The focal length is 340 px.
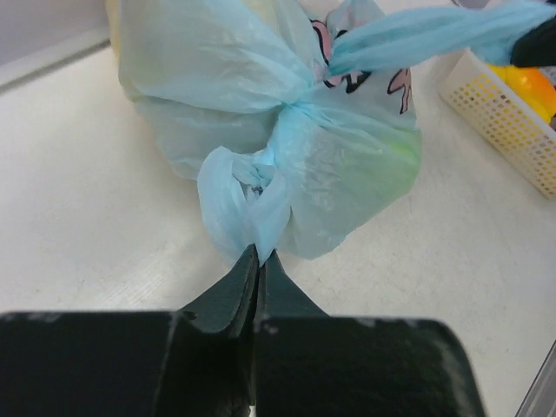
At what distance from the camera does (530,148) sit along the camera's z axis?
1.664 feet

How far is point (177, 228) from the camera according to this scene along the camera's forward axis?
0.384 metres

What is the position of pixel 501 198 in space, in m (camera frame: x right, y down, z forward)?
(0.361, -0.022, 0.542)

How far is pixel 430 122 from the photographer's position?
0.538m

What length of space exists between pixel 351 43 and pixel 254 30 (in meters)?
0.064

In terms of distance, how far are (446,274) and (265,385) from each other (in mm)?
510

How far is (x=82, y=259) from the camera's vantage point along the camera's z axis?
0.348 metres

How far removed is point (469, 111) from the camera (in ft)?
1.761

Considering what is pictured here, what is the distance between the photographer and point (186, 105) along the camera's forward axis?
0.783 feet

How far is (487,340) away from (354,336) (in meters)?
0.546

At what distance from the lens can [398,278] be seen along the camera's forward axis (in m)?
0.451

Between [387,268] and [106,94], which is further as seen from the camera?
[387,268]

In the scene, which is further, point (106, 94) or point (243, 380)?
point (106, 94)

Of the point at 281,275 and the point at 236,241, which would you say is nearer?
the point at 281,275

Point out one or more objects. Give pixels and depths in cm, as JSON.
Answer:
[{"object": "basket", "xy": [504, 96], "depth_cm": 47.3}, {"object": "knot", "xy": [288, 107], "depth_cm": 22.7}]

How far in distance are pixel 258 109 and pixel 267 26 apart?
0.049 meters

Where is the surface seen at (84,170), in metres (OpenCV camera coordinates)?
(-0.209, -0.046, 0.370)

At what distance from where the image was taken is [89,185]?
0.368 meters
